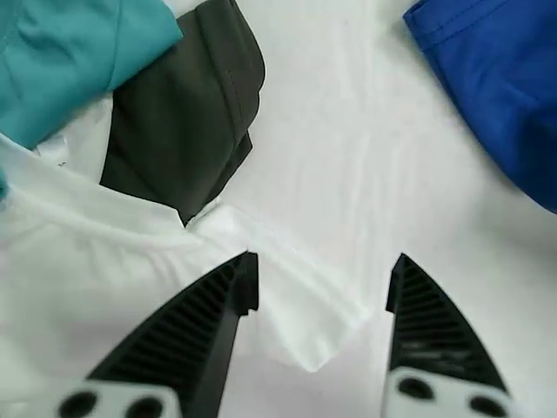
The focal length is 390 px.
Operator: what depth is the blue shirt at column 497, row 88 at
Answer in a sentence.
Robot: The picture puts the blue shirt at column 497, row 88 at a depth of 187 mm.
Operator: The teal shirt at column 70, row 52 from the dark grey shirt at column 182, row 112, distance? Answer in a sentence.
Robot: As the crow flies, the teal shirt at column 70, row 52 to the dark grey shirt at column 182, row 112 is 51 mm.
Operator: Estimate how far the blue shirt at column 497, row 88 lies from the surface at column 83, row 23 in the physical scene. Answer in a sentence.
Robot: The distance of the surface at column 83, row 23 from the blue shirt at column 497, row 88 is about 188 mm.
Operator: Estimate the camera's range to the surface at column 59, row 13. Answer in a sentence.
Robot: The z-distance from the camera to the surface at column 59, row 13 is 168 mm.
Operator: Give me the direct distance from the surface at column 500, row 148 to the white shirt at column 104, row 278. Answer in a sentence.
Robot: The surface at column 500, row 148 and the white shirt at column 104, row 278 sit about 211 mm from each other.
Operator: Estimate the real-world distance between the surface at column 516, row 337 and the surface at column 59, row 13. Answer in a sentence.
Robot: The vector from the surface at column 516, row 337 to the surface at column 59, row 13 has a length of 275 mm.
